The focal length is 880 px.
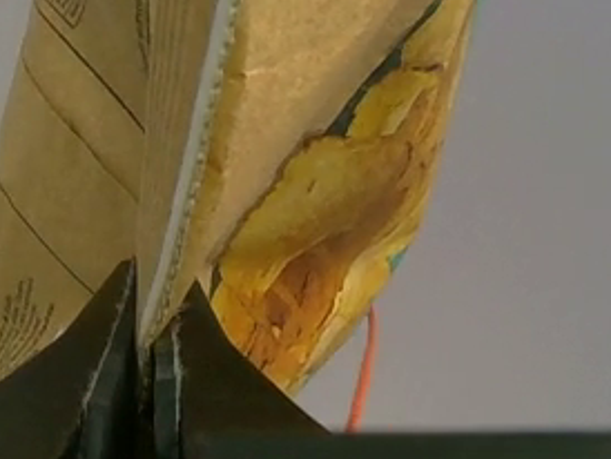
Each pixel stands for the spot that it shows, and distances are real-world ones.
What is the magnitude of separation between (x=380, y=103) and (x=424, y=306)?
452 mm

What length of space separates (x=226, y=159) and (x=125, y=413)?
0.03 m

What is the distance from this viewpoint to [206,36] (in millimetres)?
94

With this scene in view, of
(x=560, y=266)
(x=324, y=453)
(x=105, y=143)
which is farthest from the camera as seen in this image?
(x=560, y=266)

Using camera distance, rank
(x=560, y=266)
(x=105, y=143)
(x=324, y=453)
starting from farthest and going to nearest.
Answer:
(x=560, y=266) > (x=105, y=143) > (x=324, y=453)

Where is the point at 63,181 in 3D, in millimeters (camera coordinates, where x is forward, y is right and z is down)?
(163, -46, -9)

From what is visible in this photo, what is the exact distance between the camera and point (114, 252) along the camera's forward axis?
159 millimetres

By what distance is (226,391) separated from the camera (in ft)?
0.30

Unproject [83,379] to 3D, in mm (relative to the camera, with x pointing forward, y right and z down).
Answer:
(91, -24, 16)

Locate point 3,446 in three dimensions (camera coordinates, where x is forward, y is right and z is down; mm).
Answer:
(71, -25, 18)

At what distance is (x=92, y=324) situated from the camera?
0.11m

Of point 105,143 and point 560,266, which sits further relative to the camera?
point 560,266

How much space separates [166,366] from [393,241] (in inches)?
3.08

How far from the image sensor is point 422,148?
152 mm

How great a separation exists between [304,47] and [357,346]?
1.717 feet

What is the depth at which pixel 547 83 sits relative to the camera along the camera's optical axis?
47.3cm

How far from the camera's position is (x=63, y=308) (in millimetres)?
170

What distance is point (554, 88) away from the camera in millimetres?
473

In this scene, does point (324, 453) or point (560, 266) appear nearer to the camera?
point (324, 453)

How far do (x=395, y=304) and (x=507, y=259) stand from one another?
88 mm

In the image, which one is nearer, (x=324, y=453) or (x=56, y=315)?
(x=324, y=453)

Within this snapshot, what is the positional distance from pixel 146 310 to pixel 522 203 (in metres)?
0.42

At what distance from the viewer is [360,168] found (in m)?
0.14
